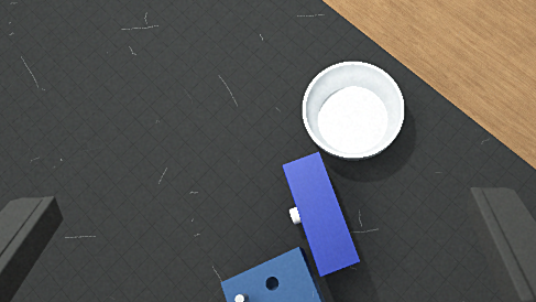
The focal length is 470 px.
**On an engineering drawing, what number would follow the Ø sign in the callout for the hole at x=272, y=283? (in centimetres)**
1

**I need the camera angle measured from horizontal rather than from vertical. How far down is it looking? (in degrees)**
73

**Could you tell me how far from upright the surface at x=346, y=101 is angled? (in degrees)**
90

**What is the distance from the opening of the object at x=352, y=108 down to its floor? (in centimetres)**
3

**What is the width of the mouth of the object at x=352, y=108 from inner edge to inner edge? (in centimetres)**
9

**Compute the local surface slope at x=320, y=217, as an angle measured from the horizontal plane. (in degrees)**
0

